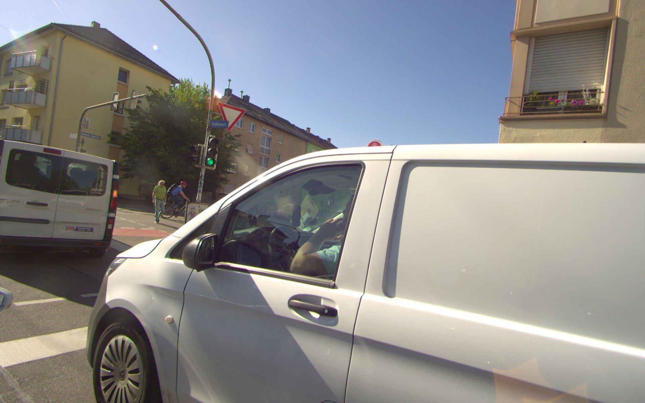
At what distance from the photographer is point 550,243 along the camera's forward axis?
1.28 metres

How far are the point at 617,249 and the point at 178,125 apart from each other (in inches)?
1136

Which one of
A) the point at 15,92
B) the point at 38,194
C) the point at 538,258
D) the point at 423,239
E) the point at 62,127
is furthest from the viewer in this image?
the point at 15,92

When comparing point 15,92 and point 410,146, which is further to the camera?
point 15,92

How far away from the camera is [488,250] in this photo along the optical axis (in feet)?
4.63

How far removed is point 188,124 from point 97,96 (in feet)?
25.4

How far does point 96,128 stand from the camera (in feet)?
92.9

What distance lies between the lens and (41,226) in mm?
5522

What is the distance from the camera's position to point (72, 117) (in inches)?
1055

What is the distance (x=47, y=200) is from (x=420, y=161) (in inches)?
257

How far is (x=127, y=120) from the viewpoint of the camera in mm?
30311

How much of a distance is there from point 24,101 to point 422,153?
3420 cm

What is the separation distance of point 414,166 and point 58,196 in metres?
6.54

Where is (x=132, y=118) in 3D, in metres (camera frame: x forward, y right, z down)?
(26.84, -15.53, -7.18)

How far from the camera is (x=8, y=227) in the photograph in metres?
5.24

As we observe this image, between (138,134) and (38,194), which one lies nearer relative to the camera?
(38,194)

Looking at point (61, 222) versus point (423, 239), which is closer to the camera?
point (423, 239)

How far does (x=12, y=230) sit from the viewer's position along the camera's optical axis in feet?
17.3

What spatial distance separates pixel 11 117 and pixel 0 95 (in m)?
4.72

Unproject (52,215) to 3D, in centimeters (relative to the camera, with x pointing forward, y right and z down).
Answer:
(560, -458, 8)

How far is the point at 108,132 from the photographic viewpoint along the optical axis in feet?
95.4

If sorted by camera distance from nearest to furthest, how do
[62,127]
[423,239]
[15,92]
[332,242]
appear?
[423,239] < [332,242] < [62,127] < [15,92]

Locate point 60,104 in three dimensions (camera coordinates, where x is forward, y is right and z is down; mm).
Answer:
(26049, -20720, -8026)
